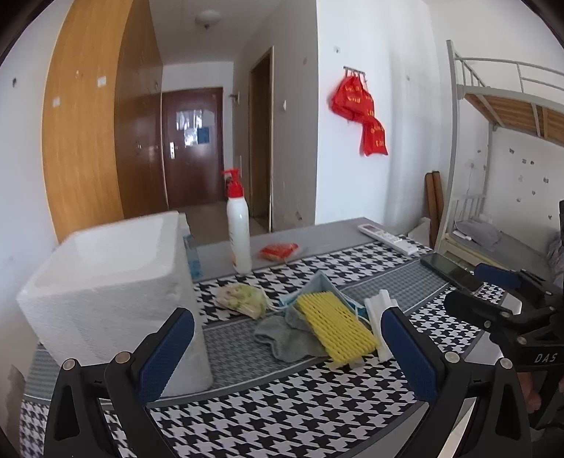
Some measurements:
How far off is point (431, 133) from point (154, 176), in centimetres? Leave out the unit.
316.8

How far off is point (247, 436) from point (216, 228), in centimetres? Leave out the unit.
266.0

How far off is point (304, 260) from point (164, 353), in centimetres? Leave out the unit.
42.1

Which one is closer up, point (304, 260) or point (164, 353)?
point (164, 353)

